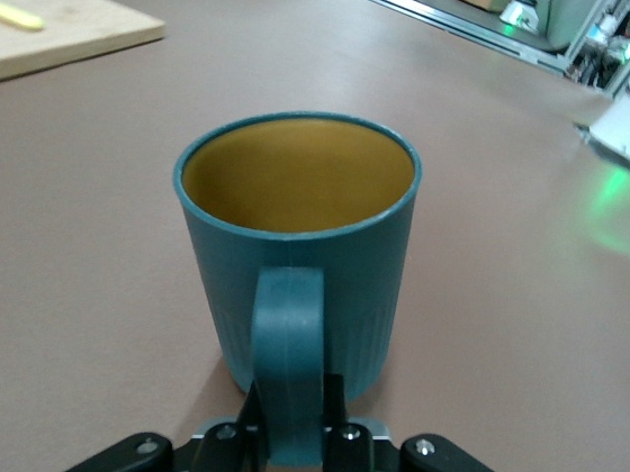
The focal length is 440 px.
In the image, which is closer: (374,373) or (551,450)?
(374,373)

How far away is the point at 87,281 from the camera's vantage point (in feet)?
0.704

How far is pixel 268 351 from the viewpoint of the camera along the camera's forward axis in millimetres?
106

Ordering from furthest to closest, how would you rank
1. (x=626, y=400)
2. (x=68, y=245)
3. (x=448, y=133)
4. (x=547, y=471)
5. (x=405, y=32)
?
(x=405, y=32) > (x=448, y=133) > (x=626, y=400) > (x=68, y=245) > (x=547, y=471)

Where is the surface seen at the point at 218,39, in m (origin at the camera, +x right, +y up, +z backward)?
(-0.128, 0.262, -0.583)

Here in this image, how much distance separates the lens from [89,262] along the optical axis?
0.736ft

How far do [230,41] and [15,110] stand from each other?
34.4cm

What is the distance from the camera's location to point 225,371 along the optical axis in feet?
0.646

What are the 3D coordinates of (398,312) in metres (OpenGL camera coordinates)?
(0.050, -0.046, -0.260)

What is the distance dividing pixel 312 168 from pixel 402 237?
5.7 centimetres

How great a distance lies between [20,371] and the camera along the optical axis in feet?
0.564

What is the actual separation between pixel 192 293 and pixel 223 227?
0.122 m

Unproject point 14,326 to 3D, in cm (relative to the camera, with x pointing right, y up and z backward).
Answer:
(-12.7, -3.8, -18.6)

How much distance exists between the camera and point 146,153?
317mm

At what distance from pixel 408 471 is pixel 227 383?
106 millimetres

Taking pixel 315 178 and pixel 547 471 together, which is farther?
pixel 547 471

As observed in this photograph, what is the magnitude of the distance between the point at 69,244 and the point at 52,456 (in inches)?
4.41

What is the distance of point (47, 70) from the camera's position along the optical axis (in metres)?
0.377

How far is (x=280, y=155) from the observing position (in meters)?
0.171

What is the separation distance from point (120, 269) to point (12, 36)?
0.923ft

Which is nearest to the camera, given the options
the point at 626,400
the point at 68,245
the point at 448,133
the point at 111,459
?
the point at 111,459

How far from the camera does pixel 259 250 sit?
116 millimetres

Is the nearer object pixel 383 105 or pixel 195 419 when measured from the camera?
pixel 195 419
